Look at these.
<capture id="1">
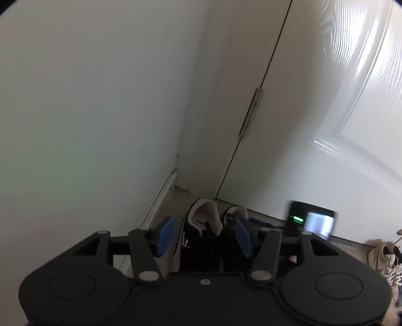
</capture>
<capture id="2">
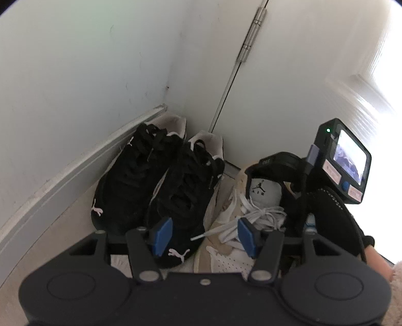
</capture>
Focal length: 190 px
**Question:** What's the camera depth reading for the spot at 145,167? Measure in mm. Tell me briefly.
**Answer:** 244 mm or so.

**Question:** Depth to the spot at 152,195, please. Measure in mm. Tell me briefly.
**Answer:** About 244 mm.

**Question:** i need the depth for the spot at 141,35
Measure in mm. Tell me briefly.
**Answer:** Approximately 205 mm.

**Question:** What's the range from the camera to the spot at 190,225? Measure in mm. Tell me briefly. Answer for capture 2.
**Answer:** Roughly 226 mm from the viewpoint.

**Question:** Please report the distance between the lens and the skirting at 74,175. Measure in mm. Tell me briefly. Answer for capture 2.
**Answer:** Its depth is about 217 mm.

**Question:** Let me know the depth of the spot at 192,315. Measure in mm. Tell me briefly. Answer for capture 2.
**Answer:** I'd say 39 mm.

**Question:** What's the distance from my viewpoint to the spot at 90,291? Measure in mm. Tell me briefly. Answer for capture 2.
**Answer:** It's about 43 mm away.

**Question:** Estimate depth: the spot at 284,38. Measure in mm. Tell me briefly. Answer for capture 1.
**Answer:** The depth is 349 mm.

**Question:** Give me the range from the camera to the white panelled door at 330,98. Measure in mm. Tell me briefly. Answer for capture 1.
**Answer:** About 372 mm from the camera.

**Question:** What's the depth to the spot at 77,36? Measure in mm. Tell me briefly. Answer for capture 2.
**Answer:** Estimated at 124 mm.

